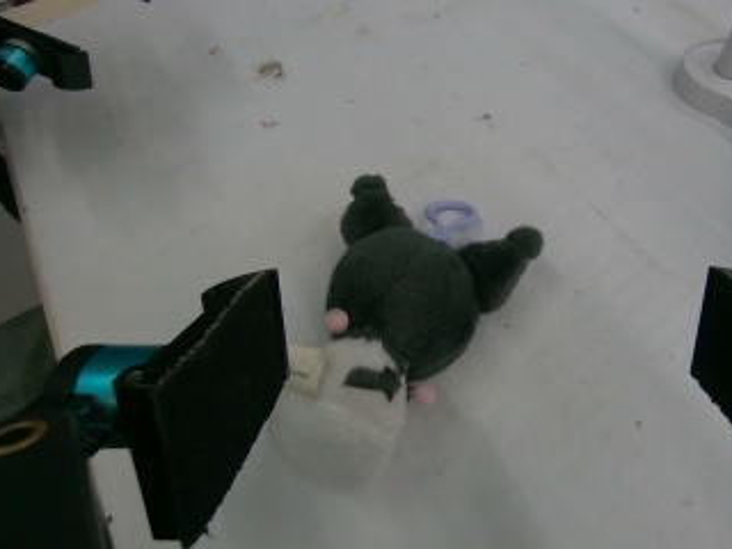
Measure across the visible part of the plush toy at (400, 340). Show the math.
Real size ≈ 9.5 cm
Edges: (346, 484), (438, 240)
Size in the image = √((438 − 346)² + (484 − 240)²) = 261 px
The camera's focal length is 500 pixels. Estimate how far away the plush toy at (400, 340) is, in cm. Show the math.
Distance from the camera = focal length × real size ÷ size in the image = 500 × 9.5 ÷ 261 = 18.2 cm
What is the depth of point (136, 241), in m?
0.267
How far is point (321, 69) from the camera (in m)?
0.335
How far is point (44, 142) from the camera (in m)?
0.313
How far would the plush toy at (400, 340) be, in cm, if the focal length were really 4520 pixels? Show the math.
Distance from the camera = focal length × real size ÷ size in the image = 4520 × 9.5 ÷ 261 = 164.5 cm
